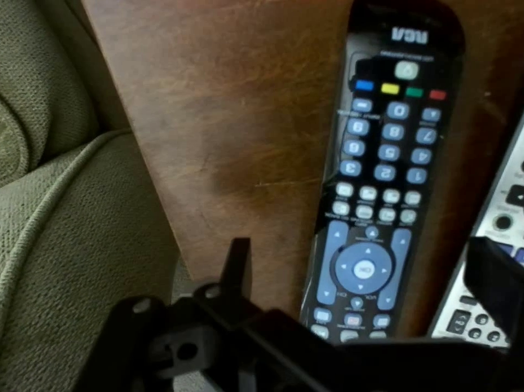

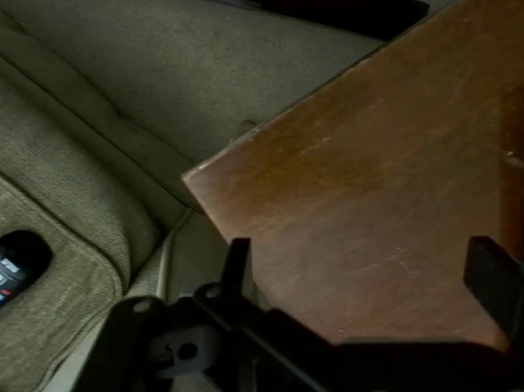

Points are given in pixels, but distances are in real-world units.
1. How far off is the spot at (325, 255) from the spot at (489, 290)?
about 10.8cm
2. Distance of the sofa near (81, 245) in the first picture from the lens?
about 28.2cm
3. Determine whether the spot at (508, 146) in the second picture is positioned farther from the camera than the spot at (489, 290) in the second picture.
yes
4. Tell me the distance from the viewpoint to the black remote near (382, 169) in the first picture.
about 16.4cm
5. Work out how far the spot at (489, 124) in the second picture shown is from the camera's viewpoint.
about 21.9cm
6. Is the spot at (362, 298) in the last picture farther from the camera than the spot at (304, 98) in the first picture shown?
yes
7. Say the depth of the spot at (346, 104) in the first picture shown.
about 16.0cm
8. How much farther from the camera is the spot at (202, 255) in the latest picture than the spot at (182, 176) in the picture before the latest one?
26.0cm
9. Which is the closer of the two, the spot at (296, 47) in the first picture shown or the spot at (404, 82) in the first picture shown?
the spot at (404, 82) in the first picture shown
